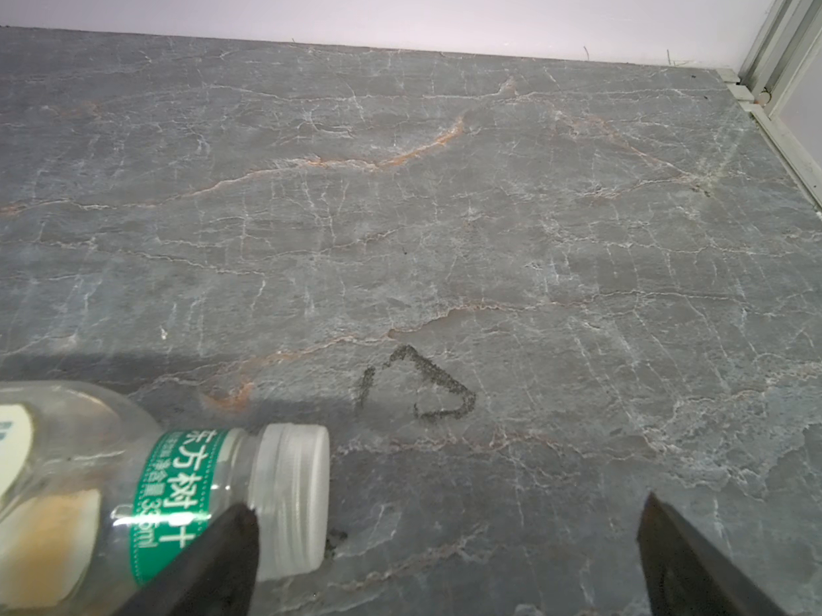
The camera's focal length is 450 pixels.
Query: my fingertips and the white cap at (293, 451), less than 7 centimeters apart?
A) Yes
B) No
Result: A)
